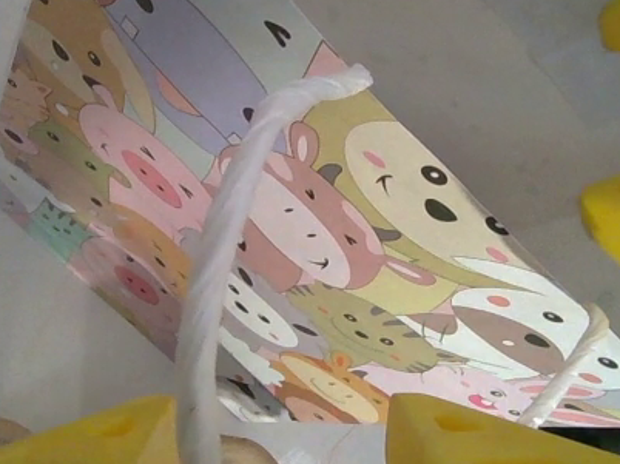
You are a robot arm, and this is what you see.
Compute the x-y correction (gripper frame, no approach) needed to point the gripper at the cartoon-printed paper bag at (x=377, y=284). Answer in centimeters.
2.8 centimeters right and 2.8 centimeters down
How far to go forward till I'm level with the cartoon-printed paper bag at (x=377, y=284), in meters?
approximately 0.080 meters
